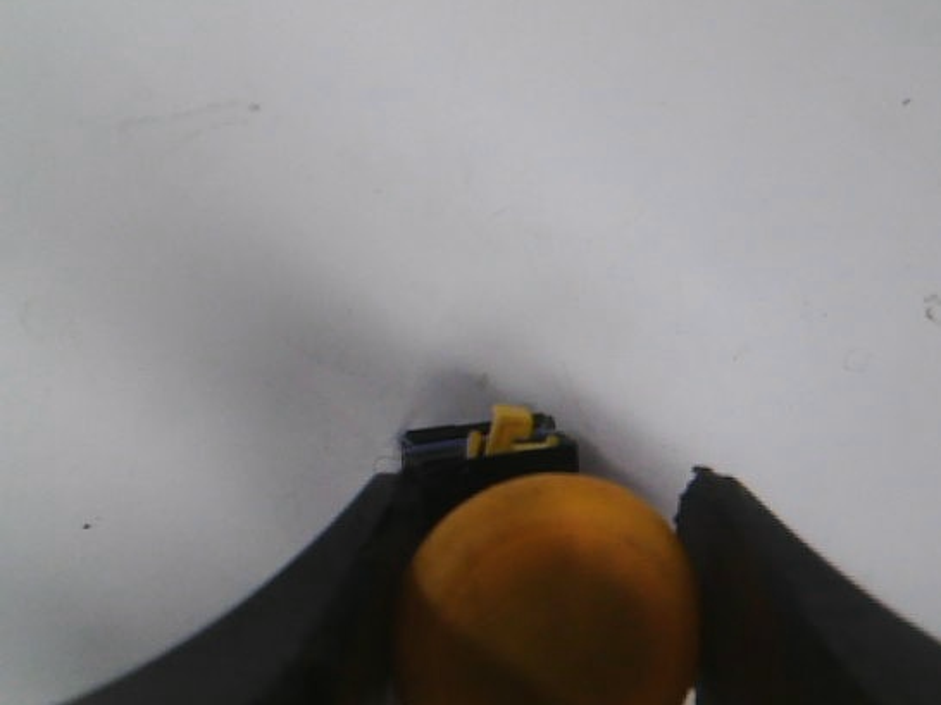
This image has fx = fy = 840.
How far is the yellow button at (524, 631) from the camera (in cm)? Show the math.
True span ≈ 3.7 cm
Opposite edges: (397, 631), (697, 631)
Apparent span = 697 - 397 = 300 px
Distance = focal length · true span / apparent span = 840 · 3.7 / 300 = 10.4 cm
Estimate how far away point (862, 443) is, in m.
0.193
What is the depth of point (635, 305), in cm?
18.1
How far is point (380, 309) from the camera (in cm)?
17.0
